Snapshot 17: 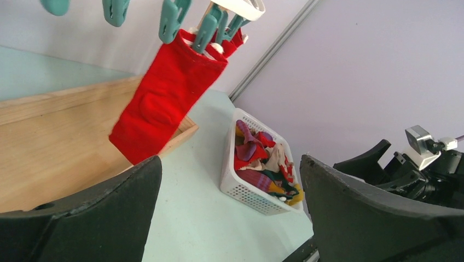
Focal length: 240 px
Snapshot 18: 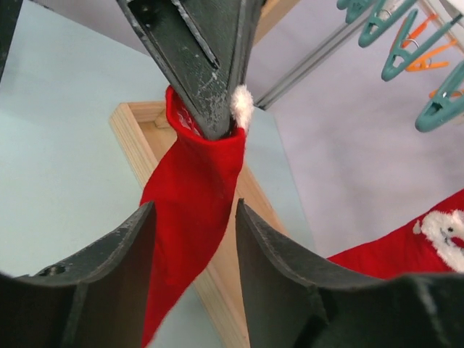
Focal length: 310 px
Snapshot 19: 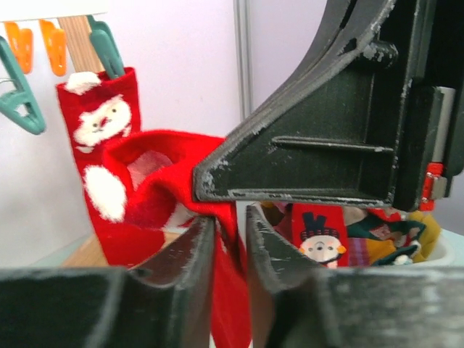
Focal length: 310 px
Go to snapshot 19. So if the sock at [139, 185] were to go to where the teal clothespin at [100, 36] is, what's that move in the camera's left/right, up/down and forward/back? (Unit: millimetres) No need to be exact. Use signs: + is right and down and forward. [-71, -116, +130]
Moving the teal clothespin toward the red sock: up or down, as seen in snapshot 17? down
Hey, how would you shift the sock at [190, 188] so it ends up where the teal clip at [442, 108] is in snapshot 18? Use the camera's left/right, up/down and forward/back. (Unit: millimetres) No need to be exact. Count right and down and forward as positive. [+190, -56, +84]
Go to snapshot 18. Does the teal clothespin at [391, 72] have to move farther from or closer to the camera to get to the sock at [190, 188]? closer
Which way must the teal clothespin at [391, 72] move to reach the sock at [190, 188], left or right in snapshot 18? left
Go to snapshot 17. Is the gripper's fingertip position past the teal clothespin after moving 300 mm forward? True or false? true
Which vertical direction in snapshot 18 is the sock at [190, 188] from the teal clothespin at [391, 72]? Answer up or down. down
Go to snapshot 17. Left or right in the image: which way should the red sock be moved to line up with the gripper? right
